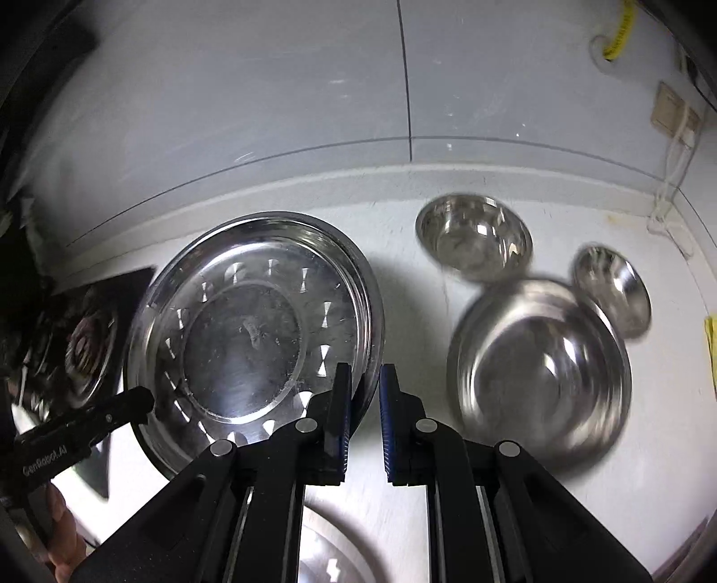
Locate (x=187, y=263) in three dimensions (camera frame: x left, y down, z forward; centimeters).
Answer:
(12.1, -2.8, 16.5)

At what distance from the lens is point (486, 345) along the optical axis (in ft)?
0.712

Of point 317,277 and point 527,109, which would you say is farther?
point 527,109

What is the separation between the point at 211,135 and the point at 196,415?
1.080ft

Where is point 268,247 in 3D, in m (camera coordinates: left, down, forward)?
(0.059, -0.035, 0.166)

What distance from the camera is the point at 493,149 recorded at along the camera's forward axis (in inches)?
11.54

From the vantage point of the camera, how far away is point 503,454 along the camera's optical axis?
0.205 ft

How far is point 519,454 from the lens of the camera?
2.40 inches

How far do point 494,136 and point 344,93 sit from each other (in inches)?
7.59

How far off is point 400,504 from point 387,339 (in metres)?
0.147

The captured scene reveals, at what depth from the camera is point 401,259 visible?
29.5 cm

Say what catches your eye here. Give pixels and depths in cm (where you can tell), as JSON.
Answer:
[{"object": "large bowl", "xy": [540, 372], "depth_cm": 20.8}, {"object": "deeper bowl", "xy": [475, 236], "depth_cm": 28.9}, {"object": "small bowl", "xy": [614, 292]}]

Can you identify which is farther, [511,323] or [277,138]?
[277,138]

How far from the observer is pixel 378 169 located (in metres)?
0.326

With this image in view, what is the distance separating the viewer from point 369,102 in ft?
0.829

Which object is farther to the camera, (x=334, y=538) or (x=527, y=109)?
(x=527, y=109)

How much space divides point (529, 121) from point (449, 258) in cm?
22.5

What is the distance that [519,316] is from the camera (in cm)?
21.4
